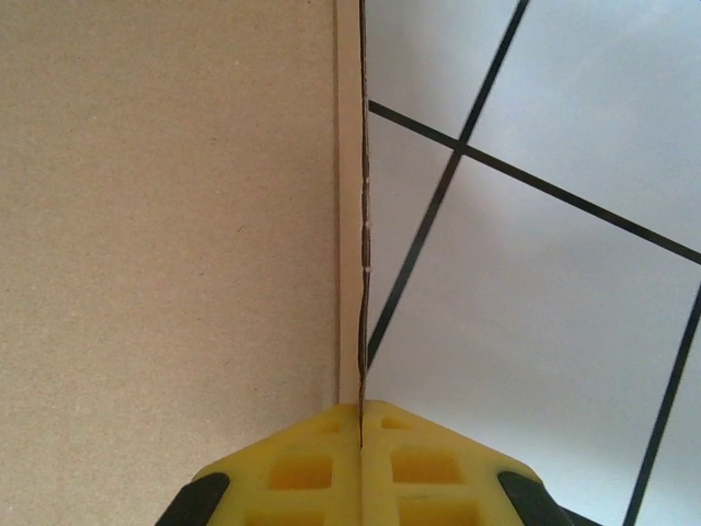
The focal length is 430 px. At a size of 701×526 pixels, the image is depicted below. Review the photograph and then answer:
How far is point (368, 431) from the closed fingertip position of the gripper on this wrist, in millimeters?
18

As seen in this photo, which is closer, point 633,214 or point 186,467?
point 186,467

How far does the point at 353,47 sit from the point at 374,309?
3.71 inches

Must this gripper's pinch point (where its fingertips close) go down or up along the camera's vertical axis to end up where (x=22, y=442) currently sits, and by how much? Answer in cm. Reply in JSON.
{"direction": "down", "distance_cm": 1.9}

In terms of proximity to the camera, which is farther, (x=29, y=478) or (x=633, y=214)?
(x=633, y=214)

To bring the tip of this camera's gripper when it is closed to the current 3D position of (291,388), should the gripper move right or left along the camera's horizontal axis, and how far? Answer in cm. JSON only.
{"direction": "left", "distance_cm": 2.1}

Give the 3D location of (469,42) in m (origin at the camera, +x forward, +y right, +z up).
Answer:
(0.159, 0.044, 0.084)

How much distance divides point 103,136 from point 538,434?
17.7 cm

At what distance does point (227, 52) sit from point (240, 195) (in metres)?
0.053

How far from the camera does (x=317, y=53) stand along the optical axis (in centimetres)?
15.5

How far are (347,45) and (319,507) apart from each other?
0.149 meters

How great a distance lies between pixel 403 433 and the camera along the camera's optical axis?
0.248ft

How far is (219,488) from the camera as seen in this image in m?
0.061

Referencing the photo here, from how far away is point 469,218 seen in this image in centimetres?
15.0

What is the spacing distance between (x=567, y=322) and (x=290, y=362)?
0.095 meters

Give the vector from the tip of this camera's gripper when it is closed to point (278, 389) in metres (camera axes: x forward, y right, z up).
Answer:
(0.045, -0.025, -0.005)

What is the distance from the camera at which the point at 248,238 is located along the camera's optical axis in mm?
146

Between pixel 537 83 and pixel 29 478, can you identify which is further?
pixel 537 83

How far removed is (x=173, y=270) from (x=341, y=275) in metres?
0.055

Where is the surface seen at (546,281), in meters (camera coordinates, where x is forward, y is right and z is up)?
(0.149, 0.068, -0.005)

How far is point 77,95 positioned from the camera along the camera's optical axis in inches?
5.77

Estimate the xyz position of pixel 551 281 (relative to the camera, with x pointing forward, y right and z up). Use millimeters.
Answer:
(149, 70, -5)

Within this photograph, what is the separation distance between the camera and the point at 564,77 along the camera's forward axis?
0.160 m

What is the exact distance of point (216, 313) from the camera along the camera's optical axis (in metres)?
0.140

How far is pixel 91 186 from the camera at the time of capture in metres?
0.143
